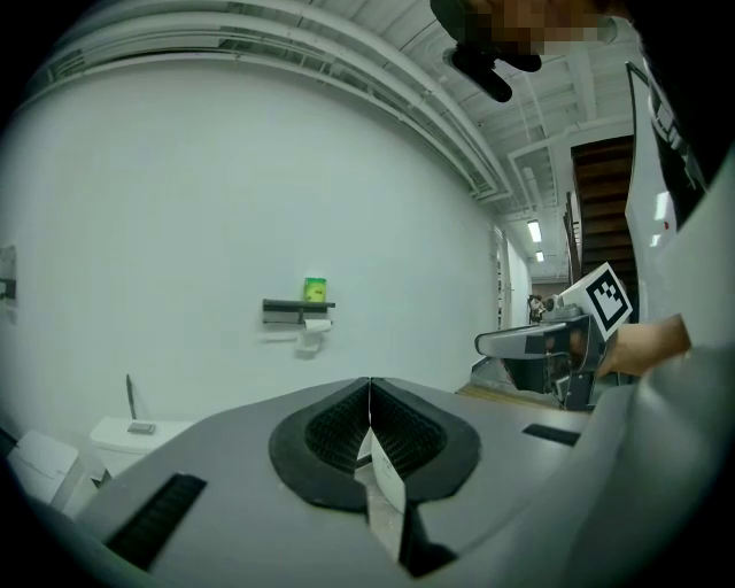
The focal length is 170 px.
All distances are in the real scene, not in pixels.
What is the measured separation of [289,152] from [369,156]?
0.532 m

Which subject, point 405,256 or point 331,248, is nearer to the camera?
point 331,248

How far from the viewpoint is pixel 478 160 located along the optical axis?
136.0 centimetres

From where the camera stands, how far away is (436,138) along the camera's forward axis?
130.1 centimetres

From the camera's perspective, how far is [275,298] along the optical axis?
674 mm

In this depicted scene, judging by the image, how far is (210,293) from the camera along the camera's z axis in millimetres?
529

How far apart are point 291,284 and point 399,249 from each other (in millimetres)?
701

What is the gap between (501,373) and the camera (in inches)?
65.90

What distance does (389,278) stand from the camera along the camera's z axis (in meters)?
1.044

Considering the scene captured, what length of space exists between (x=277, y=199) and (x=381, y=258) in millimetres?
634

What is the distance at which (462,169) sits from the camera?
1.506 meters

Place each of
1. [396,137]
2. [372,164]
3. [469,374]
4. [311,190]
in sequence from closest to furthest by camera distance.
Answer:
[311,190], [372,164], [396,137], [469,374]

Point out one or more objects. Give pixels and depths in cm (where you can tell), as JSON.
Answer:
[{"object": "toilet paper roll", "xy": [315, 325], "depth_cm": 67.6}, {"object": "green container", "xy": [315, 289], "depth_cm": 69.1}, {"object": "holder", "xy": [286, 306]}]

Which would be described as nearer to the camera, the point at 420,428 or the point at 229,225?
the point at 420,428

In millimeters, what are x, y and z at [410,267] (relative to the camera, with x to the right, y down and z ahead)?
(286, -182, 1157)

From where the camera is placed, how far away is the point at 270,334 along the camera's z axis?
0.657m

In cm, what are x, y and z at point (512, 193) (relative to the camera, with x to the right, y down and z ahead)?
(194.5, -135.5, 174.9)

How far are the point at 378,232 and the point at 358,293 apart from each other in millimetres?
391
